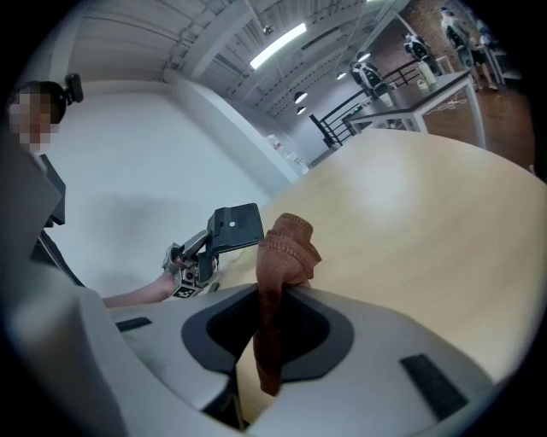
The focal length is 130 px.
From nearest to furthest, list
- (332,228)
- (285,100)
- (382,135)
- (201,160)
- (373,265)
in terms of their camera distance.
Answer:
(373,265)
(332,228)
(382,135)
(201,160)
(285,100)

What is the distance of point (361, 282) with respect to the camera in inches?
6.48

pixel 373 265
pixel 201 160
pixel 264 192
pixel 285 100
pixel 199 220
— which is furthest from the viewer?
pixel 285 100

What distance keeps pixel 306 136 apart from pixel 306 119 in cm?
59.2

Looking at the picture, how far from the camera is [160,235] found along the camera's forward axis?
497 millimetres

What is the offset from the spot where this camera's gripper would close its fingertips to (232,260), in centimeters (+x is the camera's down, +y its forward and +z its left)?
(16.8, 51.0, 20.7)

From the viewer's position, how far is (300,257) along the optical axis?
0.101 meters

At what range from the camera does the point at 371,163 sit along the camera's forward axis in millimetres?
348

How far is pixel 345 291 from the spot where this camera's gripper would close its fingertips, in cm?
15.4

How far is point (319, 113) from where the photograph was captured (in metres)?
3.695

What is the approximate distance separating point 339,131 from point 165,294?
4848 millimetres

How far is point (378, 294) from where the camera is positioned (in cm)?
13.4

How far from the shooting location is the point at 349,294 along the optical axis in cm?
16.6

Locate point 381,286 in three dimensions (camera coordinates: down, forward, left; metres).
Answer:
(0.098, 0.138, -0.151)

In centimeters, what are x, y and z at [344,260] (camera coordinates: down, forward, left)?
(8.2, 21.7, -13.2)

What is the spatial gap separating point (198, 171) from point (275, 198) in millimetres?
614

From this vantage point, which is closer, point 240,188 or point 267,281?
point 267,281

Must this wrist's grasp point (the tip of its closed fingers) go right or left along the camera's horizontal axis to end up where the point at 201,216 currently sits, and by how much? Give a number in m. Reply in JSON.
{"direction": "left", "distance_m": 0.431}

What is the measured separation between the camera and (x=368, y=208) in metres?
0.252

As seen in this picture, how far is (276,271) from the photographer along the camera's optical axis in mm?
92

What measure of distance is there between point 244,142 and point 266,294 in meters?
1.479

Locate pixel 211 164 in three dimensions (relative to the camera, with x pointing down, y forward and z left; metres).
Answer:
(-0.456, 1.000, 0.540)

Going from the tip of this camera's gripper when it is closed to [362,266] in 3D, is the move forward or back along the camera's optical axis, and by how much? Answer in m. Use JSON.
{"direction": "forward", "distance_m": 0.075}

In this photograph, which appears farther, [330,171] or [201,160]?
[201,160]

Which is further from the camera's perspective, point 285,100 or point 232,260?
point 285,100

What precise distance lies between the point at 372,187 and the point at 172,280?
55.2 cm

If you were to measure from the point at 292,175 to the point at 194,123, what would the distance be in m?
1.318
